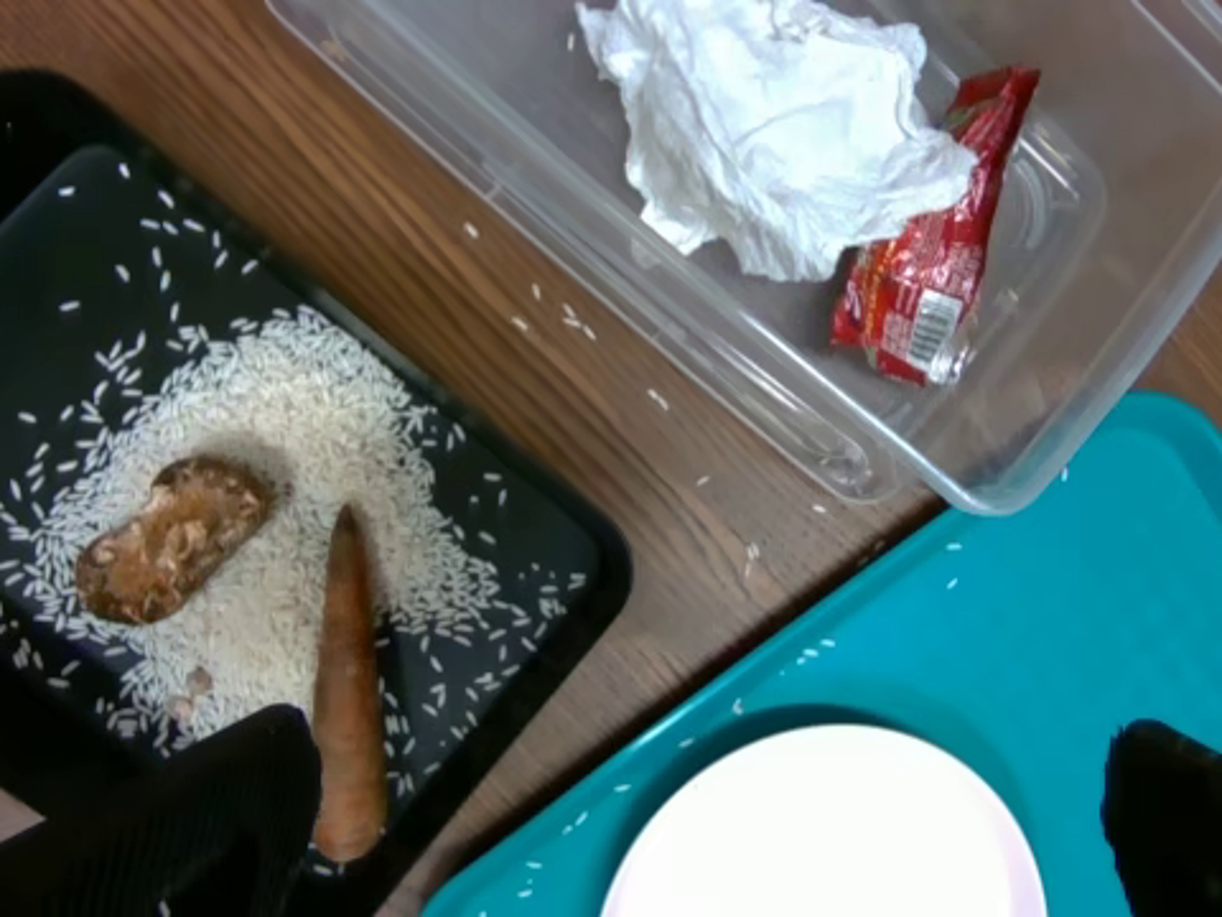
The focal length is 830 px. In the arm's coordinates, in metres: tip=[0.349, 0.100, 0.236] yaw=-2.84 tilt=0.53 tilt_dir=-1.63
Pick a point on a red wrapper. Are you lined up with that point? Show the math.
Red wrapper: pixel (907, 301)
Where the gripper would land: (592, 566)
Gap right in the picture ≈ 0.124 m
Gap up in the picture ≈ 0.107 m
Picture right, in the arm's axes = (cos(yaw), sin(yaw)) = (cos(-2.84), sin(-2.84)) = (-0.955, -0.297)
Picture up, in the arm's axes = (-sin(yaw), cos(yaw)) = (0.297, -0.955)
Move = gap right × picture right + gap up × picture up = 0.124 × (-0.955, -0.297) + 0.107 × (0.297, -0.955) = (-0.087, -0.139) m
Goal = tip + move = (0.349, 0.100) + (-0.087, -0.139) = (0.262, -0.039) m
Distance to move = √((-0.087)² + (-0.139)²) = 0.164 m
Lined up (within 0.02 m)? 0.164 ≥ 0.02, so no
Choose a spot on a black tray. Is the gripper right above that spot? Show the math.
Black tray: pixel (8, 250)
Where the gripper would land: (592, 566)
Gap right in the picture ≈ -0.208 m
Gap up in the picture ≈ 0.114 m
Picture right, in the arm's axes = (cos(yaw), sin(yaw)) = (cos(-2.84), sin(-2.84)) = (-0.955, -0.297)
Picture up, in the arm's axes = (-sin(yaw), cos(yaw)) = (0.297, -0.955)
Move = gap right × picture right + gap up × picture up = -0.208 × (-0.955, -0.297) + 0.114 × (0.297, -0.955) = (0.232, -0.047) m
Goal = tip + move = (0.349, 0.100) + (0.232, -0.047) = (0.581, 0.053) m
Distance to move = √(0.232² + (-0.047)²) = 0.237 m
Lined up (within 0.02 m)? 0.237 ≥ 0.02, so no
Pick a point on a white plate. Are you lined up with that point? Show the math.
White plate: pixel (841, 824)
Where the gripper would land: (592, 566)
Gap right in the picture ≈ 0.103 m
Gap up in the picture ≈ -0.107 m
Picture right, in the arm's axes = (cos(yaw), sin(yaw)) = (cos(-2.84), sin(-2.84)) = (-0.955, -0.297)
Picture up, in the arm's axes = (-sin(yaw), cos(yaw)) = (0.297, -0.955)
Move = gap right × picture right + gap up × picture up = 0.103 × (-0.955, -0.297) + (-0.107) × (0.297, -0.955) = (-0.130, 0.072) m
Goal = tip + move = (0.349, 0.100) + (-0.130, 0.072) = (0.219, 0.172) m
Distance to move = √((-0.130)² + 0.072²) = 0.149 m
Lined up (within 0.02 m)? 0.149 ≥ 0.02, so no
